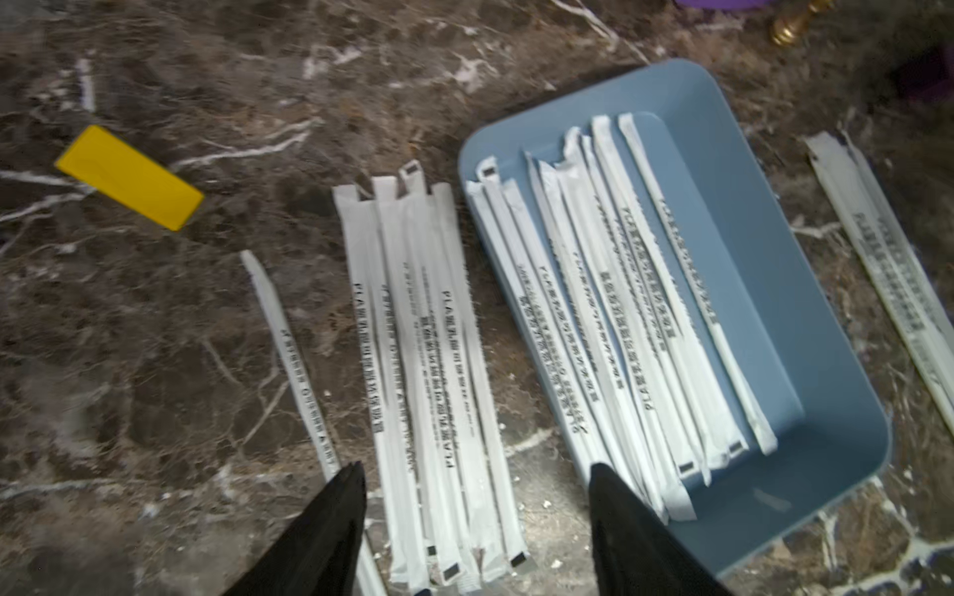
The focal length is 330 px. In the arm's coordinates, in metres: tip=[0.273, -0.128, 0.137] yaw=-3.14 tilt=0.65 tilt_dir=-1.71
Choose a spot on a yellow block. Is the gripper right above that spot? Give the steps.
Yellow block: pixel (97, 160)
Going straight down, the gripper lands at: (449, 409)
Gap right in the picture ≈ -0.202 m
Gap up in the picture ≈ 0.134 m
Picture right, in the arm's axes = (cos(yaw), sin(yaw)) = (cos(-3.14), sin(-3.14)) = (-1.000, -0.002)
Picture up, in the arm's axes = (-sin(yaw), cos(yaw)) = (0.002, -1.000)
Move = gap right * picture right + gap up * picture up = -0.202 * (-1.000, -0.002) + 0.134 * (0.002, -1.000) = (0.202, -0.134) m
Target = tip + move = (0.273, -0.128) + (0.202, -0.134) = (0.475, -0.262) m
Length of the move = sqrt(0.202^2 + (-0.134)^2) = 0.242 m
Lined up (within 0.02 m)? 0.242 >= 0.02, so no
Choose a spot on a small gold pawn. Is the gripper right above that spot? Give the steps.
Small gold pawn: pixel (790, 26)
Going straight down, the gripper lands at: (449, 409)
Gap right in the picture ≈ 0.276 m
Gap up in the picture ≈ 0.278 m
Picture right, in the arm's axes = (cos(yaw), sin(yaw)) = (cos(-3.14), sin(-3.14)) = (-1.000, -0.002)
Picture up, in the arm's axes = (-sin(yaw), cos(yaw)) = (0.002, -1.000)
Move = gap right * picture right + gap up * picture up = 0.276 * (-1.000, -0.002) + 0.278 * (0.002, -1.000) = (-0.275, -0.279) m
Target = tip + move = (0.273, -0.128) + (-0.275, -0.279) = (-0.002, -0.407) m
Length of the move = sqrt((-0.275)^2 + (-0.279)^2) = 0.392 m
Lined up (within 0.02 m)? 0.392 >= 0.02, so no
